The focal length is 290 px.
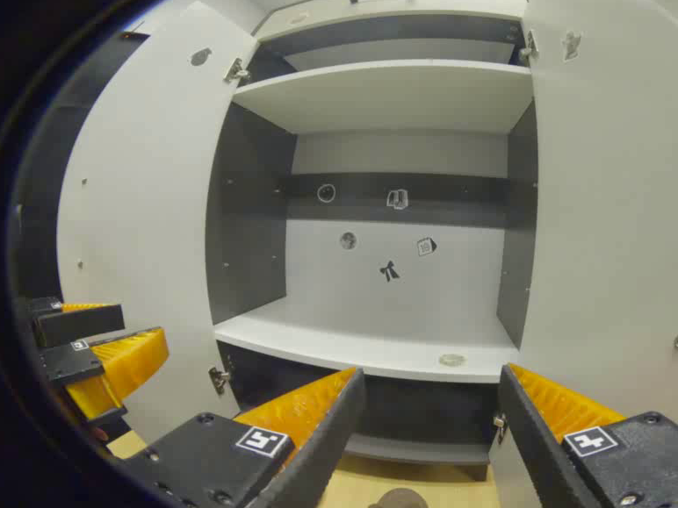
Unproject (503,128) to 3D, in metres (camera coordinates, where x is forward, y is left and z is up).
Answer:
(0.444, -0.307, 0.298)

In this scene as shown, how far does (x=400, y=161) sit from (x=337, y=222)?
20.3 cm

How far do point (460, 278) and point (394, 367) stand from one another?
281 mm

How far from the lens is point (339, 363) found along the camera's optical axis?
36.3cm

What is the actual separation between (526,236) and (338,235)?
390 mm

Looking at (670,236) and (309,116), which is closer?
(670,236)

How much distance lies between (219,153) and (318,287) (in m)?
0.389

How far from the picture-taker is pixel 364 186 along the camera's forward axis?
60.0 centimetres

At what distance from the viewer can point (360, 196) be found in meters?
0.604

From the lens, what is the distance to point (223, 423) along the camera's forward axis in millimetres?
81

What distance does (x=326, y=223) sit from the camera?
0.636 metres

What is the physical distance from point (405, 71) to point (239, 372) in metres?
0.627

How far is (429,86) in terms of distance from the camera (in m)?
0.354

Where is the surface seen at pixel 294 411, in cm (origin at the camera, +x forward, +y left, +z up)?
(10.2, 2.5, -7.4)

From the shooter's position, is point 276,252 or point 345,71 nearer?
point 345,71

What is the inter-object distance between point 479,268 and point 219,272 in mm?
500

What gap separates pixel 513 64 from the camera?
1.094 ft

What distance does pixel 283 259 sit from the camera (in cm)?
67.0

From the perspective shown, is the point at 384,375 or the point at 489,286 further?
the point at 489,286

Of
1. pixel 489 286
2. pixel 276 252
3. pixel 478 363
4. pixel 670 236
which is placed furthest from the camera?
pixel 276 252

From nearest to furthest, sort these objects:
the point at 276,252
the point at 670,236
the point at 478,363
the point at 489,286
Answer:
the point at 670,236 < the point at 478,363 < the point at 489,286 < the point at 276,252

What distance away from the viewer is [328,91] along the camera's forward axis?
418 millimetres

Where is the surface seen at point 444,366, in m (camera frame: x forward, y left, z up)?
(0.330, -0.133, -0.173)
